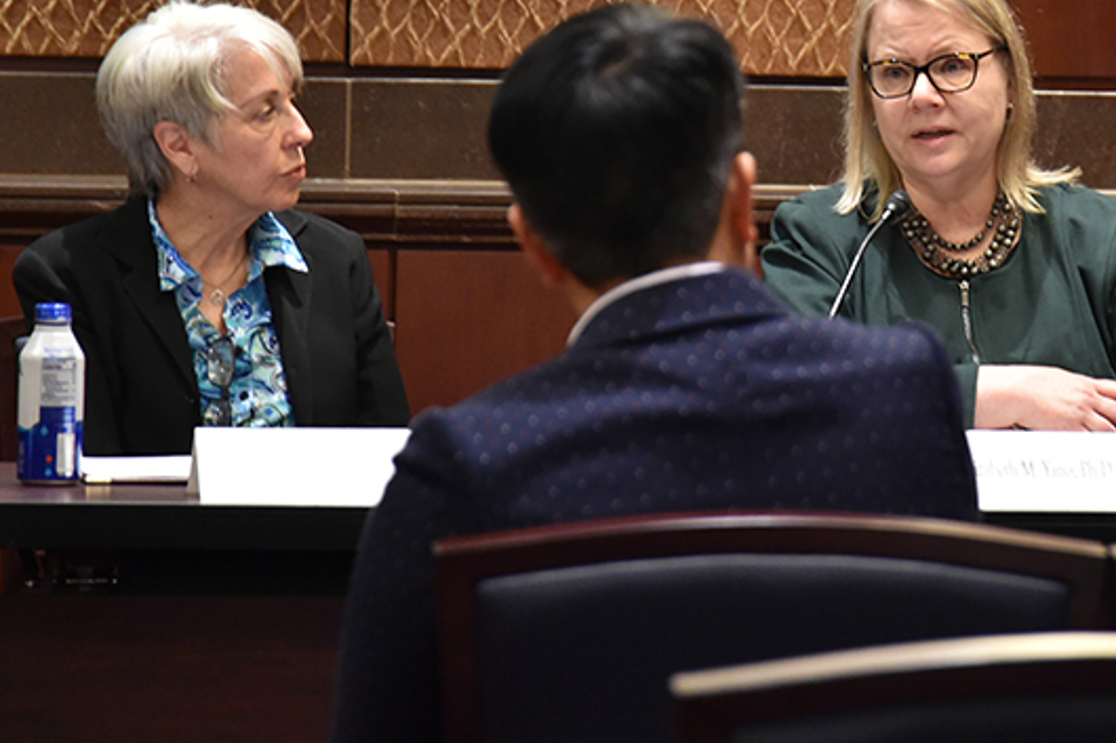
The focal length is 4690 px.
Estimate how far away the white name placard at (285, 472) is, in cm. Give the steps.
Opposite edges: (190, 467), (394, 470)
Physical span ≈ 18.6 cm
Apparent span = √((394 − 190)² + (470 − 467)²) = 204 px
Distance = focal length × physical span ÷ apparent span = 4690 × 18.6 ÷ 204 = 427.6 cm
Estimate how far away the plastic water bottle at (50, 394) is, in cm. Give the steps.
Opposite edges: (50, 302), (50, 483)
Physical span ≈ 16.5 cm
Apparent span = 483 − 302 = 181 px
Distance = focal length × physical span ÷ apparent span = 4690 × 16.5 ÷ 181 = 427.5 cm
